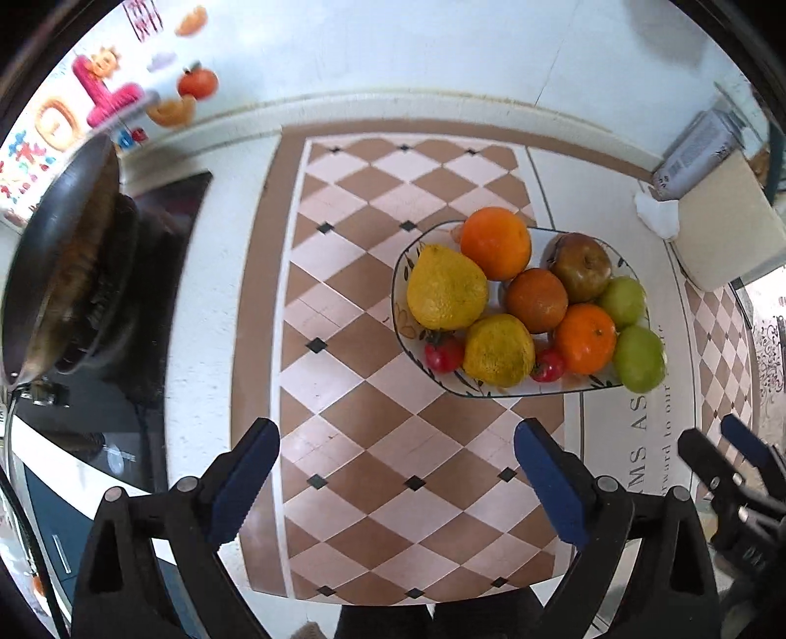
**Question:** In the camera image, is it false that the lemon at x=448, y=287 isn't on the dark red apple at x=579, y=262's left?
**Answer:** yes

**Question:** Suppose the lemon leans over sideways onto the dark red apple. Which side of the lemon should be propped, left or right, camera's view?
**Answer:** right

